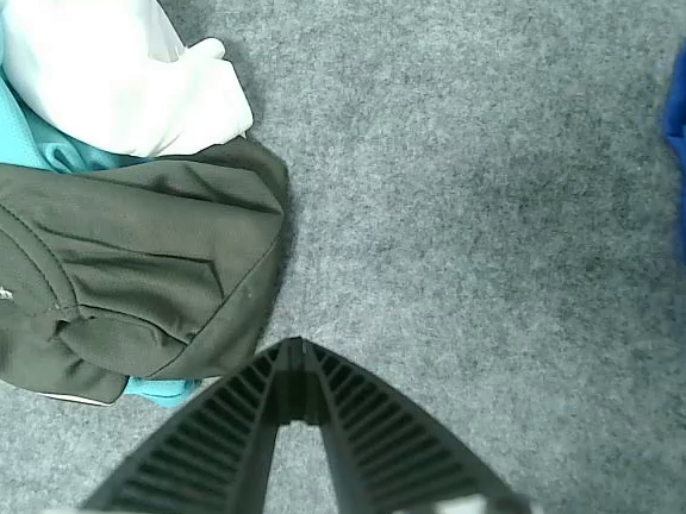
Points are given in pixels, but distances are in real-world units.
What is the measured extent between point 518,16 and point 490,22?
1.3 cm

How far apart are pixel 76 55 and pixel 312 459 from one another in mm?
200

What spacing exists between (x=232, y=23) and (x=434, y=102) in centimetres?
10.4

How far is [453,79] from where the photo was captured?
24.6 centimetres

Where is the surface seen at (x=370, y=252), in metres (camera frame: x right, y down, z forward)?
(0.013, -0.002, 0.247)

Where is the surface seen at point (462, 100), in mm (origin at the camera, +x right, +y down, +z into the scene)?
(54, -71, 245)

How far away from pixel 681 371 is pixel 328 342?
153 millimetres

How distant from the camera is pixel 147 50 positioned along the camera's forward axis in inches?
8.78

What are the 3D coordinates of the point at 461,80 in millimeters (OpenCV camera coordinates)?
(54, -80, 246)

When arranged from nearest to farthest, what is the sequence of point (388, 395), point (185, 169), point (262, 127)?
point (388, 395), point (185, 169), point (262, 127)

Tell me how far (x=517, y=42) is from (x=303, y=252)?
0.136m

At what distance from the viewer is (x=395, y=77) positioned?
0.248 m

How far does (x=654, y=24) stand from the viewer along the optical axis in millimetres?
237

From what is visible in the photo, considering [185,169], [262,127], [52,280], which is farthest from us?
[262,127]

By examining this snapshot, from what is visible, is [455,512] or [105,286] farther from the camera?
[105,286]

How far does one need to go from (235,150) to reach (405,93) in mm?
82

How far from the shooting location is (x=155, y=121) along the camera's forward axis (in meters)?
0.223

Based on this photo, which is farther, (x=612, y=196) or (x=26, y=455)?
(x=26, y=455)

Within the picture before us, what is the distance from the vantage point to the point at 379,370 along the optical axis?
0.244 m

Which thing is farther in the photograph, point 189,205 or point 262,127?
point 262,127

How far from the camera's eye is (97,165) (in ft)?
0.721

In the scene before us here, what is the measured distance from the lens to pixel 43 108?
21.5cm

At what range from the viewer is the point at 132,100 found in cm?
21.9
